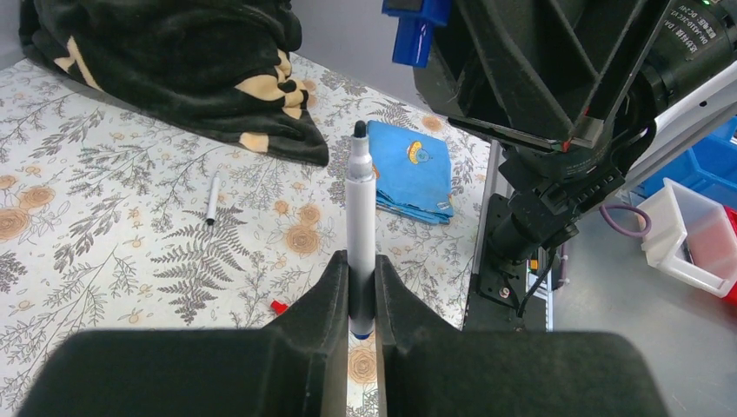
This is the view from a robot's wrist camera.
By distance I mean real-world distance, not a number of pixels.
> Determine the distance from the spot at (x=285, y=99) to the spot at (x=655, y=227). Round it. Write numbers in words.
Sixty-seven centimetres
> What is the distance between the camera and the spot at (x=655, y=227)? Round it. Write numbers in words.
Sixty-five centimetres
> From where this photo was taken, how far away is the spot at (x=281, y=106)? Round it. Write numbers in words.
Fifty-eight centimetres
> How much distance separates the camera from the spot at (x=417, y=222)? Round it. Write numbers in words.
Fifty-six centimetres
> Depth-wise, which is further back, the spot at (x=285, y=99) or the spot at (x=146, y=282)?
The spot at (x=285, y=99)
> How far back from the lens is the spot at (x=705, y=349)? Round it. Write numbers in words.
Fifty-eight centimetres
